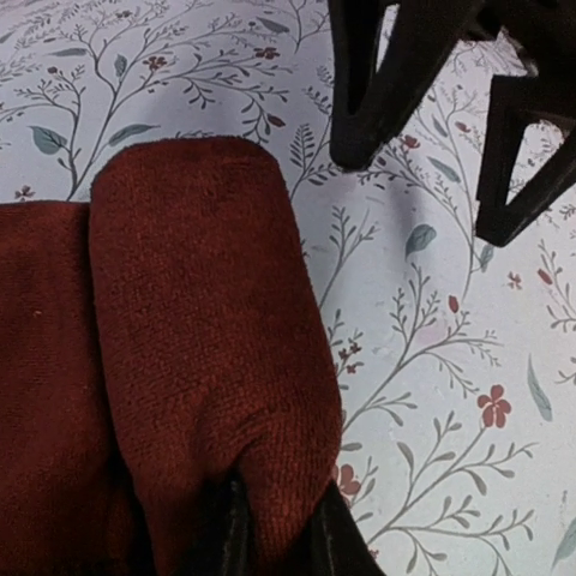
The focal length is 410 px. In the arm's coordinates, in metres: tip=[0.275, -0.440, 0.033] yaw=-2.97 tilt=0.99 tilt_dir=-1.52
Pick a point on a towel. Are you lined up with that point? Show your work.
Towel: pixel (149, 369)
Going straight down, the gripper lands at: (263, 492)
Error right in the image ≈ -0.032 m
Error up in the image ≈ 0.025 m
Image right, in the arm's axes = (cos(yaw), sin(yaw)) = (cos(-2.97), sin(-2.97)) = (-0.985, -0.171)
Image up, in the arm's axes = (-sin(yaw), cos(yaw)) = (0.171, -0.985)
Move = error right · image right + error up · image up = -0.032 · (-0.985, -0.171) + 0.025 · (0.171, -0.985) = (0.036, -0.019) m
New position = tip + move = (0.275, -0.440) + (0.036, -0.019) = (0.311, -0.459) m
Distance to move = √(0.036² + (-0.019)²) = 0.041 m
Lined up (within 0.02 m)? 0.041 ≥ 0.02, so no
